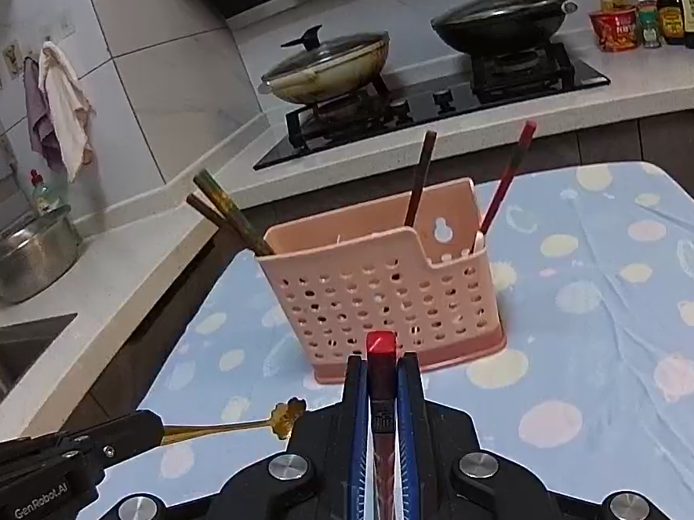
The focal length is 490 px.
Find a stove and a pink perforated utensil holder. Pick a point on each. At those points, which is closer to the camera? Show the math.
Stove: pixel (535, 73), depth ≈ 96.8 cm
Pink perforated utensil holder: pixel (348, 271), depth ≈ 38.6 cm
Compare the depths: 38.6 < 96.8
Closer: pink perforated utensil holder
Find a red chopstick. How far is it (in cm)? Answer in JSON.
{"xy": [531, 126], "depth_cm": 31.2}
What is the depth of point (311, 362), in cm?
44.8
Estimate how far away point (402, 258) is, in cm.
37.5
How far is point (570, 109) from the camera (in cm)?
76.0
